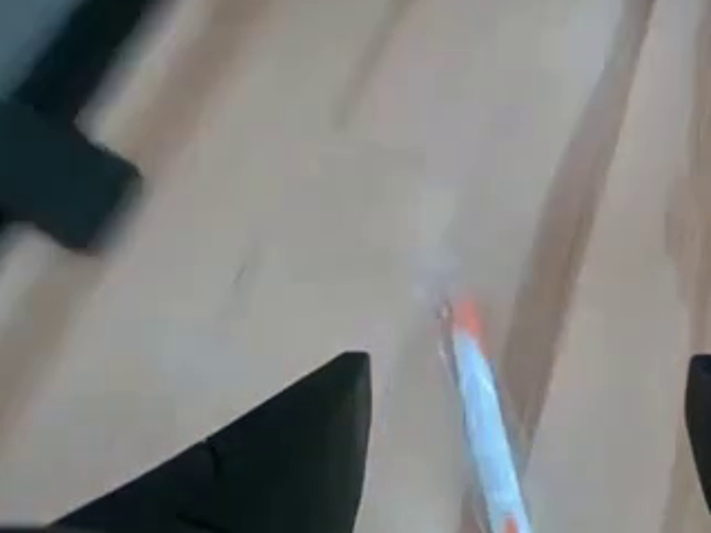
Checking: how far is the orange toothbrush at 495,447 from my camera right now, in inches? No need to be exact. 7
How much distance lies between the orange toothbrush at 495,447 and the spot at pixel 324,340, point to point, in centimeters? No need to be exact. 5
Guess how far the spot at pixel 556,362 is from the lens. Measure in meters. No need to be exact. 0.20
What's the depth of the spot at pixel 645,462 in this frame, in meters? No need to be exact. 0.20
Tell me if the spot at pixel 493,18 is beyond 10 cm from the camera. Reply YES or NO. YES
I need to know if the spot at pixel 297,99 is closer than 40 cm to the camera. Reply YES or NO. YES
